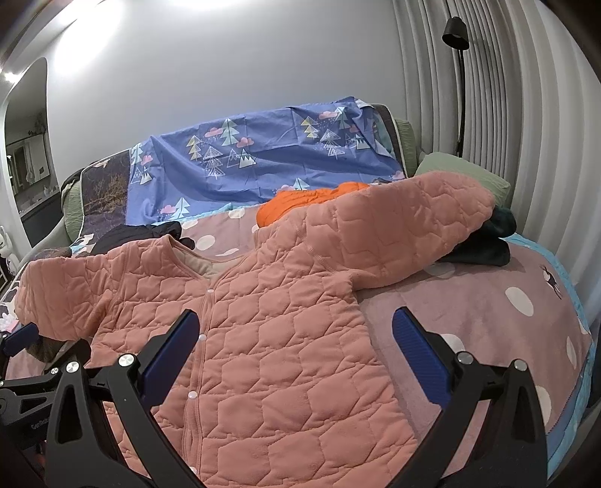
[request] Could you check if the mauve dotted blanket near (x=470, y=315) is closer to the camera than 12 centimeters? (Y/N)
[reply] N
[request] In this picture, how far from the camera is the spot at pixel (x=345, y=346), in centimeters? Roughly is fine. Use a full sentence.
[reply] From where the picture was taken, the spot at pixel (x=345, y=346) is about 24 centimeters away.
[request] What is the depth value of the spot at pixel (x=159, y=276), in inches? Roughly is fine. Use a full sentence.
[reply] The z-distance from the camera to the spot at pixel (x=159, y=276) is 15 inches.
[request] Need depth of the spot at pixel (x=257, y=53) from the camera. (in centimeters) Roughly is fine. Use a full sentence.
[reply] In camera coordinates, the spot at pixel (x=257, y=53) has a depth of 100 centimeters.
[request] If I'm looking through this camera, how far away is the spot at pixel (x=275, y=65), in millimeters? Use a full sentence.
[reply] Relative to the camera, the spot at pixel (x=275, y=65) sits at a depth of 1052 millimeters.
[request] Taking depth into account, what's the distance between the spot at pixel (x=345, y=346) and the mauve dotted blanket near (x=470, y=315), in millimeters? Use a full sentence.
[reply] distance from the spot at pixel (x=345, y=346) to the mauve dotted blanket near (x=470, y=315) is roughly 189 millimeters
